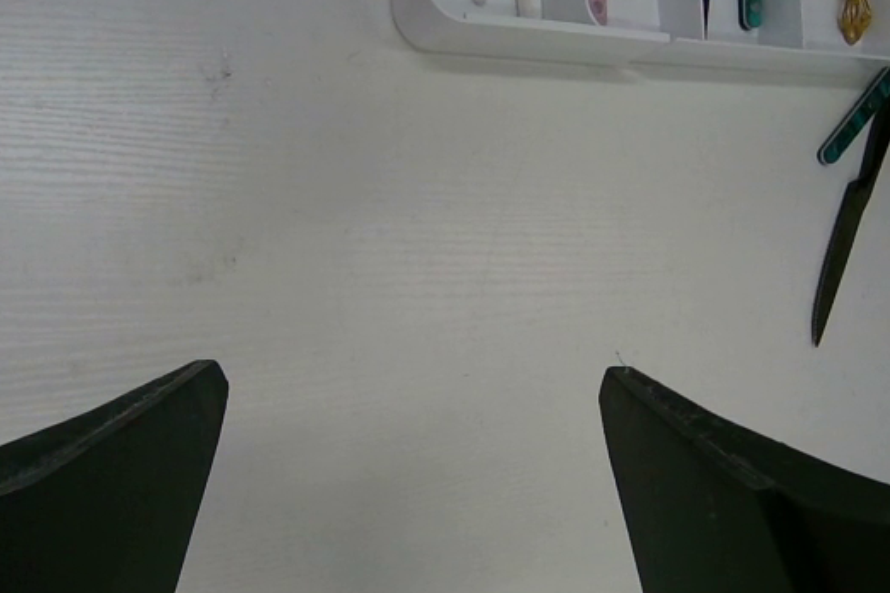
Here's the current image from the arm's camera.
> In the image, should the black knife at <860, 189> move up or down to reach the white tray at <655, 14>?
up
> With a forward move of 10 centimeters, do the fingertips end up short of where they'd be level with the white tray at <655, 14>? Return a boolean.
true
> To line up with the white tray at <655, 14>, should the gripper head left or head right?
right
> Is the gripper to the right of the black knife at <860, 189>? Return a boolean.
false
